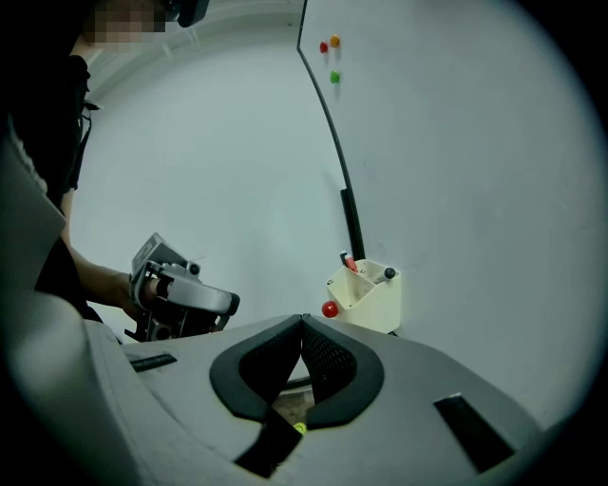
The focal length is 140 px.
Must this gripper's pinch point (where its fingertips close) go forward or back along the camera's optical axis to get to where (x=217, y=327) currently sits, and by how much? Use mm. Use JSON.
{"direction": "forward", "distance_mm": 35}

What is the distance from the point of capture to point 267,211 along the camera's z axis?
27.33 inches

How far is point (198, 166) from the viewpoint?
0.620 metres

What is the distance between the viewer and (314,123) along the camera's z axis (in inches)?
27.91

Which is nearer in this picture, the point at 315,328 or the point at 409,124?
the point at 315,328

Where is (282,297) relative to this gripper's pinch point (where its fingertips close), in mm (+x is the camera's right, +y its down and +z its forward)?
(-109, 243, 620)

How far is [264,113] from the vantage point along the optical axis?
2.163ft

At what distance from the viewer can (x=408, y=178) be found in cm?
14.9

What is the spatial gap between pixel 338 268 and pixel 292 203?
425mm

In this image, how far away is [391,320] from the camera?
0.198 m

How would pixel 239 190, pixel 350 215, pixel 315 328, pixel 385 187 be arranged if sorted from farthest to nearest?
pixel 239 190
pixel 350 215
pixel 385 187
pixel 315 328

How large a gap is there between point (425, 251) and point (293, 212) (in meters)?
0.626

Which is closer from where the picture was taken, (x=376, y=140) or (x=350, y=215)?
(x=376, y=140)

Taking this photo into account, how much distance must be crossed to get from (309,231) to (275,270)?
0.869 feet

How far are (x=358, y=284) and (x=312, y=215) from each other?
0.532 metres

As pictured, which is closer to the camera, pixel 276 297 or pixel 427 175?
pixel 427 175

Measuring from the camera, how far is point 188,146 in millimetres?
600

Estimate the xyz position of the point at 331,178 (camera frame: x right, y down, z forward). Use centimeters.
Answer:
(14.5, -34.4, 73.9)

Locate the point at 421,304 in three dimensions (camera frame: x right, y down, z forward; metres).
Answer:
(0.166, 0.089, 0.161)

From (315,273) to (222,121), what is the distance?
1039 mm

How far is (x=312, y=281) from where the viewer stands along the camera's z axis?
74.8 cm

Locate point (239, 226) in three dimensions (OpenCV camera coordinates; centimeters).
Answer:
(-32.1, -7.7, 67.5)

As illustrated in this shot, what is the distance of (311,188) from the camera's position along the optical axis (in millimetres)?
724

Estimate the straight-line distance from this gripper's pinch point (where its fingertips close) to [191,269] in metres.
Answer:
0.179

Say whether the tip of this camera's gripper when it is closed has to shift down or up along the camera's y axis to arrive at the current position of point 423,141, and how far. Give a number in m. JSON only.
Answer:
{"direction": "up", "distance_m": 0.161}

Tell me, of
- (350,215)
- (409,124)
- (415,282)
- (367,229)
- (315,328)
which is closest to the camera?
(315,328)

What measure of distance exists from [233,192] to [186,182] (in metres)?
0.286
